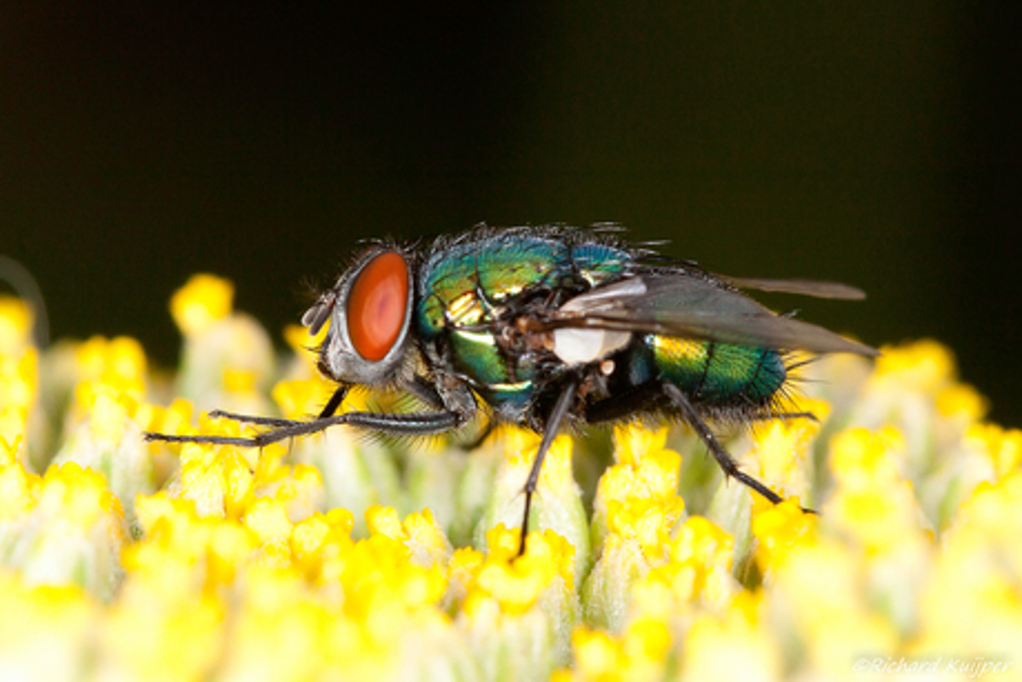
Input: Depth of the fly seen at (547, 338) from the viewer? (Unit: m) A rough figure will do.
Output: 0.03m, roughly.
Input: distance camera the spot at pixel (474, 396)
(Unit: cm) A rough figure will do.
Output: Close to 3cm.
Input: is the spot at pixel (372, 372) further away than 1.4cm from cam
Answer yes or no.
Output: yes
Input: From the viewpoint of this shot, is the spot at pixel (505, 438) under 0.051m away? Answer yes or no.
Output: yes
